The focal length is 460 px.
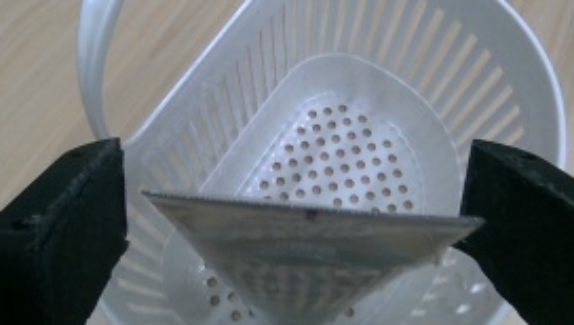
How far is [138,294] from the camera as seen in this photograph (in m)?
0.147

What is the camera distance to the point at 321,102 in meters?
0.253

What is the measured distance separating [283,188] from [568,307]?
6.49 inches

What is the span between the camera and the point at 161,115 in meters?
0.144

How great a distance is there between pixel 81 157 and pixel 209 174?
12.1 cm

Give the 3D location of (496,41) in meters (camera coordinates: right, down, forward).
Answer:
(0.075, -0.043, 0.166)

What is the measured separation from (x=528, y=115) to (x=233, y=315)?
14.1cm

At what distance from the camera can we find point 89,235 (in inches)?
3.12

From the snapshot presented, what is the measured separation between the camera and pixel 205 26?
27.7 centimetres

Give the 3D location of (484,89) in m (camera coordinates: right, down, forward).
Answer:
(0.077, -0.029, 0.183)

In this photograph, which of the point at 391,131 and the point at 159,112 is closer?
the point at 159,112

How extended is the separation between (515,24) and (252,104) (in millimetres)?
109

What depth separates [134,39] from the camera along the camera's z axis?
0.896ft

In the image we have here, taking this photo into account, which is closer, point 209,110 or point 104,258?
point 104,258

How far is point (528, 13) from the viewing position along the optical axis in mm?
286

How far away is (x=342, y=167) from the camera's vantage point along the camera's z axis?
24.2cm

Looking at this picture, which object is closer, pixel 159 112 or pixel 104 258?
pixel 104 258
